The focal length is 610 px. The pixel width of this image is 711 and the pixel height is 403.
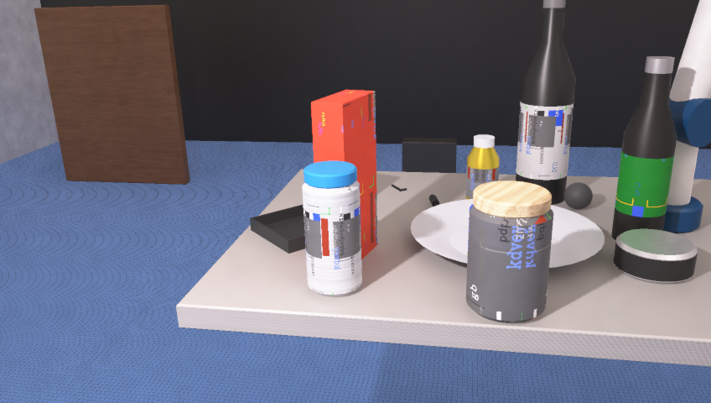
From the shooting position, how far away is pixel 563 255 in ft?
2.423

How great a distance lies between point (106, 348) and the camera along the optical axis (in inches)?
70.02

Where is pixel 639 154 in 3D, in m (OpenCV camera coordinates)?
(0.344, -0.057, 0.744)

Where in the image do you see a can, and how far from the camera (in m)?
[655,256], 0.672 m

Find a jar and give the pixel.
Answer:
(332,227)

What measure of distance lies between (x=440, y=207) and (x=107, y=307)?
1.503m

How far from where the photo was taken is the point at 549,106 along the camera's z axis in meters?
0.881

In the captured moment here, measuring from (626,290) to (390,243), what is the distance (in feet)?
0.946

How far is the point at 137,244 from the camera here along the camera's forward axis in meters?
2.500

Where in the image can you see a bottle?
[547,108]

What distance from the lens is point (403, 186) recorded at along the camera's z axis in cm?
103.3

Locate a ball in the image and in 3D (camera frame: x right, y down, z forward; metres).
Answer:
(578, 196), at (0.322, -0.008, 0.888)

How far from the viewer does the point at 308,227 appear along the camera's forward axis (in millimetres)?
654

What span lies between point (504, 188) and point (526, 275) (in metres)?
0.089

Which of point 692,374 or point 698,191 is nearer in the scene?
point 698,191

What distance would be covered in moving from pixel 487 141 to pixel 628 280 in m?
0.292

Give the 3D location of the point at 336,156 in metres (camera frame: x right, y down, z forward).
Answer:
(-0.021, -0.050, 0.685)

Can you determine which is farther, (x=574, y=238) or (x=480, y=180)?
(x=480, y=180)

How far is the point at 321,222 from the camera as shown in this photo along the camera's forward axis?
2.098 feet

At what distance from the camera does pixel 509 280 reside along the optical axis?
0.590m

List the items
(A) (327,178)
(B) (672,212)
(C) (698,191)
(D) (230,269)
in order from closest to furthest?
1. (A) (327,178)
2. (D) (230,269)
3. (B) (672,212)
4. (C) (698,191)
